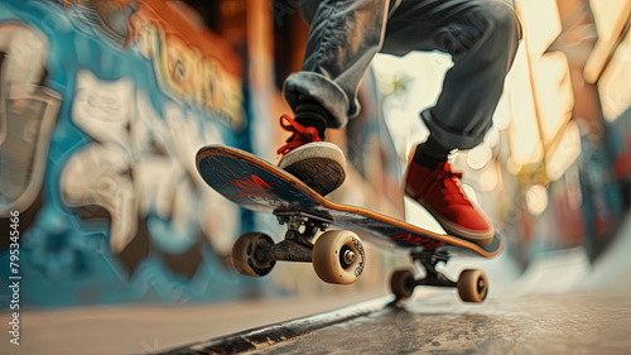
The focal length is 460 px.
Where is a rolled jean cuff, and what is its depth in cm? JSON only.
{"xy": [321, 95], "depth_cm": 77.1}
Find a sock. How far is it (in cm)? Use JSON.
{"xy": [311, 114], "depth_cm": 79.0}
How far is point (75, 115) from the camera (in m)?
1.023
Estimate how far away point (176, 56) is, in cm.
131.9
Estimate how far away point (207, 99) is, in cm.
141.3
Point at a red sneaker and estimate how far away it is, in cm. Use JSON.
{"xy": [447, 201], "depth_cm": 103.3}
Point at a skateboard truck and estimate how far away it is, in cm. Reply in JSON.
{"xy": [302, 248], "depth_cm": 78.5}
